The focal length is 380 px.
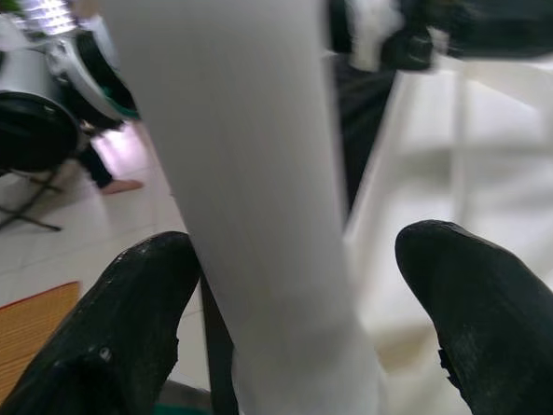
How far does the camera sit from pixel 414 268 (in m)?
0.095

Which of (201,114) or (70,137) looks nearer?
(201,114)

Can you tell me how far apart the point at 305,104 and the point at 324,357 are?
0.194 feet

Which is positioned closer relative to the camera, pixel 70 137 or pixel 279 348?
pixel 279 348

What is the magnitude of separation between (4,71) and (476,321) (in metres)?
0.283

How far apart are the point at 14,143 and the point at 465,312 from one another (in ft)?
0.899

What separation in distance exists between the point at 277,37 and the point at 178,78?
0.017 meters

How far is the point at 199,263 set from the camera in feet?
0.266

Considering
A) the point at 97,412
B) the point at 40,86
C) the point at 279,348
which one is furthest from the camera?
the point at 40,86

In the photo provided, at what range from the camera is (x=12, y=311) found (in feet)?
2.988

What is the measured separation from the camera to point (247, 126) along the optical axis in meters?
0.059

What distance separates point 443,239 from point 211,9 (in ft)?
0.217

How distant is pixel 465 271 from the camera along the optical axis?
2.90 inches

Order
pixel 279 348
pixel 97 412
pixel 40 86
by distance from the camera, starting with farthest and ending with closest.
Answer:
pixel 40 86, pixel 279 348, pixel 97 412

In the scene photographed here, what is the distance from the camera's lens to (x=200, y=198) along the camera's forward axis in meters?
0.077

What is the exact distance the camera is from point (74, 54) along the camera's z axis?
0.228m

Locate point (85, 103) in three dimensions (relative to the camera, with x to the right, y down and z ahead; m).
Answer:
(-0.128, -0.070, 0.250)

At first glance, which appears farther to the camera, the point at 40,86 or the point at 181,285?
the point at 40,86

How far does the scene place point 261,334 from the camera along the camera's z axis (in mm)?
84

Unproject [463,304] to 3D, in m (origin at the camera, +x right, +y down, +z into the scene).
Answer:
(0.035, 0.018, 0.072)

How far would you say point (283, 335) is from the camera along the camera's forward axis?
0.083 meters

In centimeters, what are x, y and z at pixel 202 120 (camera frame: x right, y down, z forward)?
(-1.3, -1.5, 6.5)

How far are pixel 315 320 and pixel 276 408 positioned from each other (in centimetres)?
3.2
